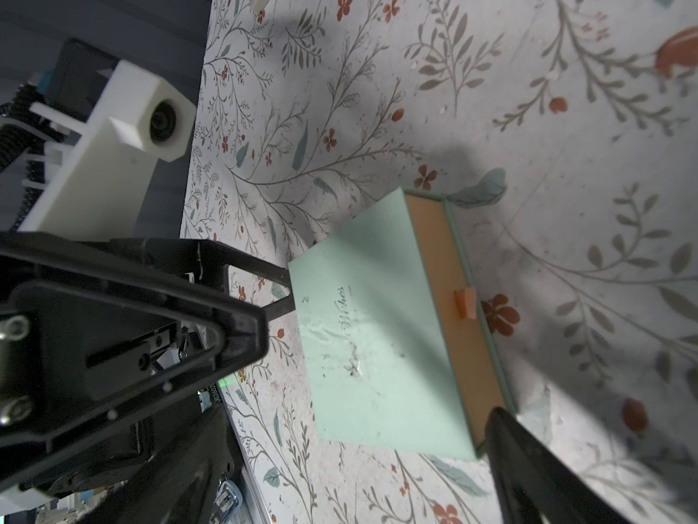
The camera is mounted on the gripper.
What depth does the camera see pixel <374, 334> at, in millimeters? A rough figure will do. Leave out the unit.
121
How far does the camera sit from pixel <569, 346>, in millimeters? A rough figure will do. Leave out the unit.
102
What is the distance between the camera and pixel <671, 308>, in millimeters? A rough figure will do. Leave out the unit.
83
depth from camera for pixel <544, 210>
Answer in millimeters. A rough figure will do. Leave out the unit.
107
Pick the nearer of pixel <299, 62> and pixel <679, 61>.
pixel <679, 61>
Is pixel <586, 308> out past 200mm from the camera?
Nope.
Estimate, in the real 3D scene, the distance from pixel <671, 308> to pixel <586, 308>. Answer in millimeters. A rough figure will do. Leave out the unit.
20
